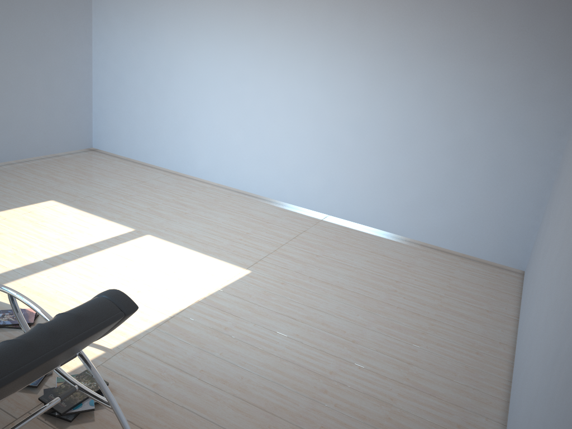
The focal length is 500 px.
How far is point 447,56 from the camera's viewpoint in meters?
5.09

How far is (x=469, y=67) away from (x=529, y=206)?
1.55m

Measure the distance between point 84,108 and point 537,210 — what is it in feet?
20.4

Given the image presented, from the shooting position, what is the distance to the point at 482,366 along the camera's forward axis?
11.8 ft

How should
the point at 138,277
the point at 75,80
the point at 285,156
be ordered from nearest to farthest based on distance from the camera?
the point at 138,277, the point at 285,156, the point at 75,80

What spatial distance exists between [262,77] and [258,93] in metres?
0.20

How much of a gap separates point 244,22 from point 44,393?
15.6ft

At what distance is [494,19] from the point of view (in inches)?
190

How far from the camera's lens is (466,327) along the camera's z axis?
407cm

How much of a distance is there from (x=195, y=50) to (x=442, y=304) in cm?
440

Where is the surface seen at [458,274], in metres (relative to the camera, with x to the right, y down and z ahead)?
(1.77, 0.61, 5.06)

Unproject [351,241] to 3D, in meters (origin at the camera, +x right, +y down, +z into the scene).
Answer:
(0.73, 0.30, 5.53)

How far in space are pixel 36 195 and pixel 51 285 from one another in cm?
218

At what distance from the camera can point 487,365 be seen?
3.60 meters

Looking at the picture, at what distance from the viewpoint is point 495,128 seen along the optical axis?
505cm

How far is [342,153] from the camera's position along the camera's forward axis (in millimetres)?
5867

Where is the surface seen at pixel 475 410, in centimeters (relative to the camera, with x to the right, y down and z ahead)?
(119, 123, 311)

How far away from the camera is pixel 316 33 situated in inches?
223

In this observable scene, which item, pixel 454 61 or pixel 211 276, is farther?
pixel 454 61

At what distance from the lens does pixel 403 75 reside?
17.5ft

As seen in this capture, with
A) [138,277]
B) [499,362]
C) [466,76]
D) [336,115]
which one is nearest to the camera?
[499,362]

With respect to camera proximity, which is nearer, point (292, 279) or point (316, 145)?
point (292, 279)

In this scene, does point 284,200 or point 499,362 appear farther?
point 284,200
